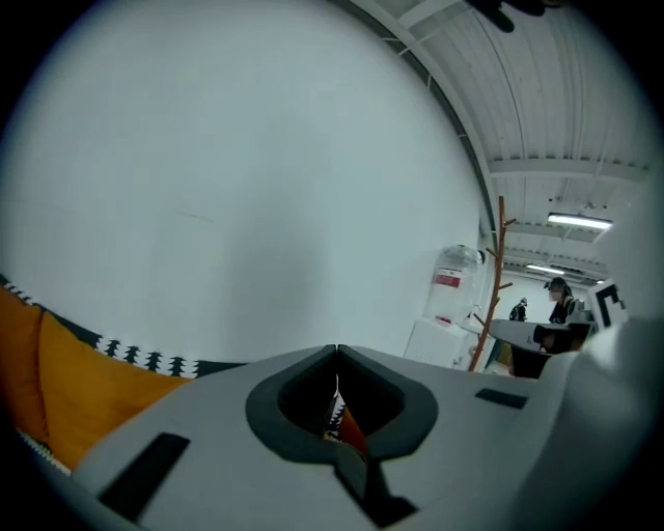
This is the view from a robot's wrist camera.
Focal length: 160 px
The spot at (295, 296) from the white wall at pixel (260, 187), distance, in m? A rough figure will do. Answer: about 0.32 m
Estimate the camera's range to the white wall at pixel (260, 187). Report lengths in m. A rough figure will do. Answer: about 0.36 m
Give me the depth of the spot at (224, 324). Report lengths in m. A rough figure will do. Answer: about 0.35 m
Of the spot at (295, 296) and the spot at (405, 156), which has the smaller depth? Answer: the spot at (295, 296)
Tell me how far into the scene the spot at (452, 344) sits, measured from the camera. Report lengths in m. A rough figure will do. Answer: about 0.66 m
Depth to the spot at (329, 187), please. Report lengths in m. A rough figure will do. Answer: about 0.47 m
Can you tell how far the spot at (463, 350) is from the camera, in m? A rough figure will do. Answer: about 0.73 m
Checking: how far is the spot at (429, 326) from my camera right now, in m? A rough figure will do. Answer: about 0.80 m
